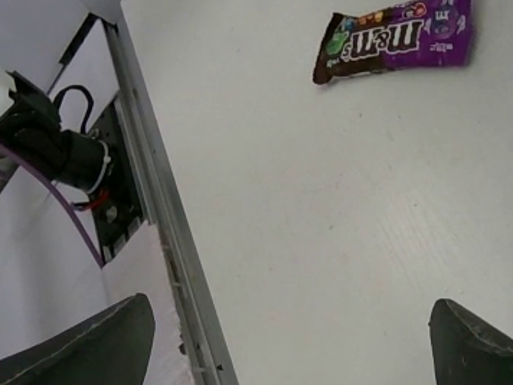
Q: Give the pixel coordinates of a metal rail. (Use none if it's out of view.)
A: column 196, row 355
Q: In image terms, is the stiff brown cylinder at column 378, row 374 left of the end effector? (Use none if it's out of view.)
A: none
